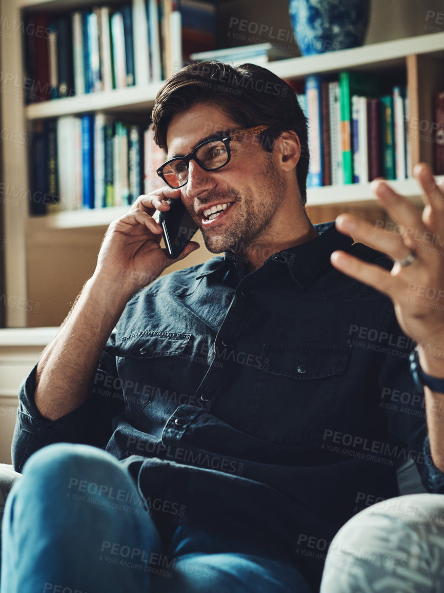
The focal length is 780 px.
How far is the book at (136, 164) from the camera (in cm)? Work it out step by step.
Endpoints: (135, 125), (135, 200)
Physical size ≈ 20.9 cm
Size in pixels = 200 − 125 = 75 px
Distance from the camera = focal length × physical size / size in pixels = 780 × 20.9 / 75 = 217.4 cm
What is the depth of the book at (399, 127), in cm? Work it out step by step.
Endpoints: (398, 86), (401, 180)
Physical size ≈ 21.5 cm
Size in pixels = √((401 − 398)² + (180 − 86)²) = 94 px
Distance from the camera = focal length × physical size / size in pixels = 780 × 21.5 / 94 = 178.4 cm
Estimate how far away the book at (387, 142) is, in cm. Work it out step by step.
Endpoints: (385, 95), (388, 179)
Physical size ≈ 19.5 cm
Size in pixels = √((388 − 385)² + (179 − 95)²) = 84 px
Distance from the camera = focal length × physical size / size in pixels = 780 × 19.5 / 84 = 181.1 cm
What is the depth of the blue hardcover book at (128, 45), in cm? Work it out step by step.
Endpoints: (126, 5), (131, 85)
Physical size ≈ 22.4 cm
Size in pixels = √((131 − 126)² + (85 − 5)²) = 80 px
Distance from the camera = focal length × physical size / size in pixels = 780 × 22.4 / 80 = 218.4 cm
